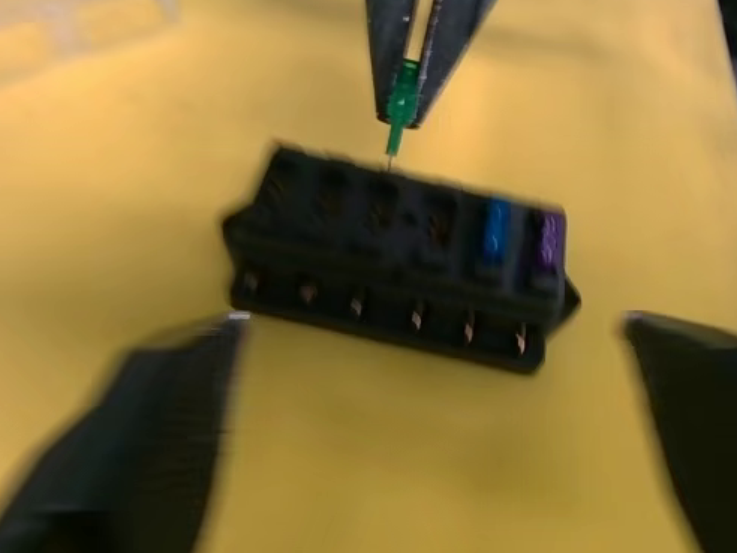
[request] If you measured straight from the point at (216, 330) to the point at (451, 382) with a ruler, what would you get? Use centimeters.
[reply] 9.1
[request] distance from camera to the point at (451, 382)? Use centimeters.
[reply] 16.5
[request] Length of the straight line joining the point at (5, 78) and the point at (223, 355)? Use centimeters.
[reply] 17.3
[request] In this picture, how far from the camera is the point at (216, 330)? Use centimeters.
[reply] 9.0
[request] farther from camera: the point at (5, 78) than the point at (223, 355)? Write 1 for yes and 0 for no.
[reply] 1
